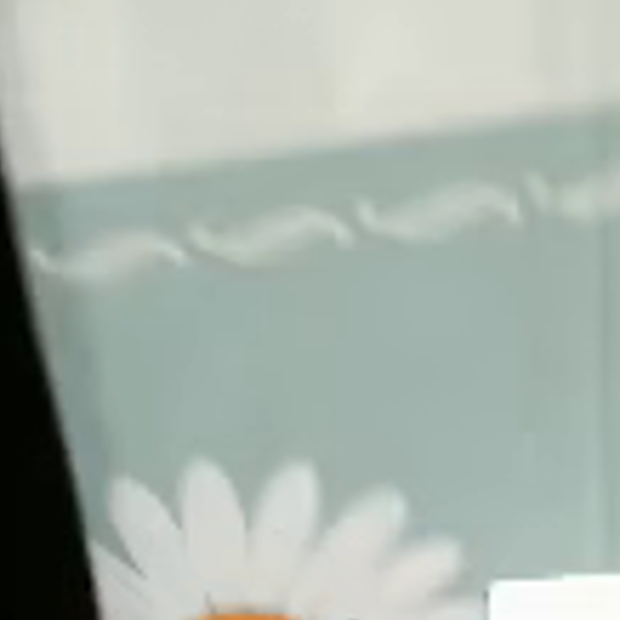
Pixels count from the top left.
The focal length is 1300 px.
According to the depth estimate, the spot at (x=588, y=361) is 30.7 cm from the camera.
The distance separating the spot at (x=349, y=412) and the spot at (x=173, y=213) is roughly 6.3 cm.
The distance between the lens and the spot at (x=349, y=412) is 30.8 cm.
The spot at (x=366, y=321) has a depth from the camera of 30.2 cm.
